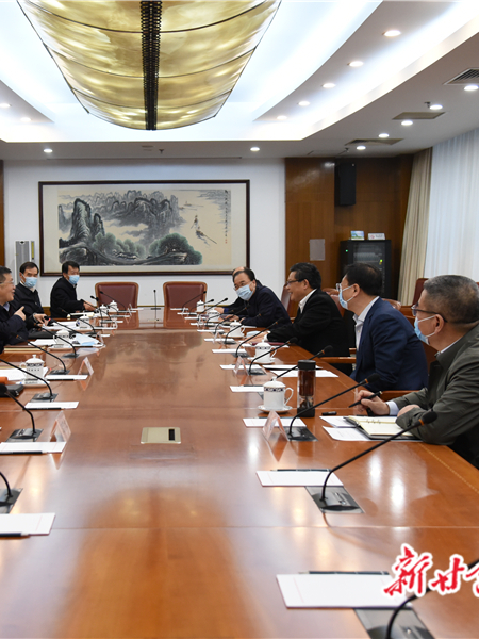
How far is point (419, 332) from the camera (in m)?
2.836
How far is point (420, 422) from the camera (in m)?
2.031
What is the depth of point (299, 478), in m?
2.322
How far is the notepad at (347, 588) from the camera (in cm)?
151.1
